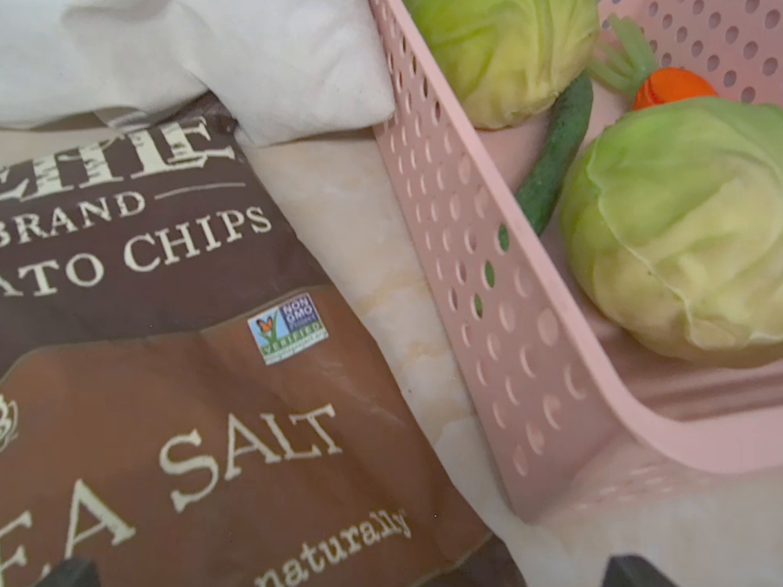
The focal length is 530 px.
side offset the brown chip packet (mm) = left: 63
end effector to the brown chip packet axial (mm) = 52
